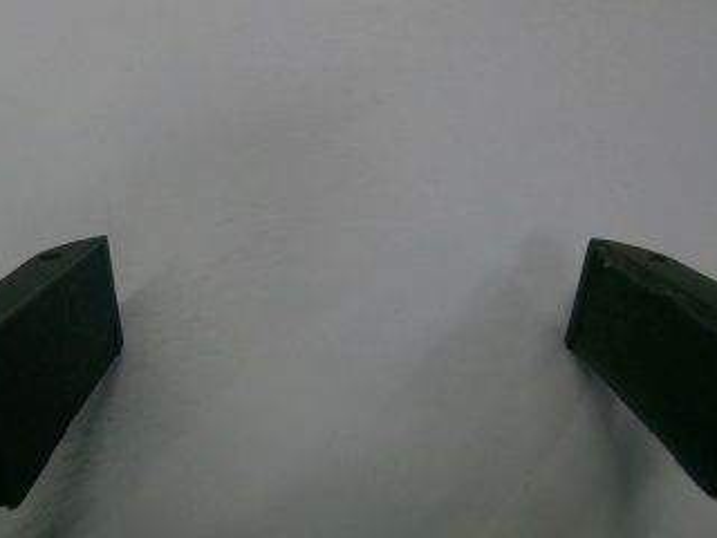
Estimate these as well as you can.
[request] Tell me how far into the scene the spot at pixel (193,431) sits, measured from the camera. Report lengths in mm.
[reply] ~90 millimetres
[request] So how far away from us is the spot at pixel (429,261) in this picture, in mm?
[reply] ~110 millimetres
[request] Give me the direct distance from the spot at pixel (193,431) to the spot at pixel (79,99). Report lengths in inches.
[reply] ~3.6 inches
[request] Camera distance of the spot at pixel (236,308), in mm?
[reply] ~101 millimetres
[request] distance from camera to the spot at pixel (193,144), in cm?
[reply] ~11.8 centimetres
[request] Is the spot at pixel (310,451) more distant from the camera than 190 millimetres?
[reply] no
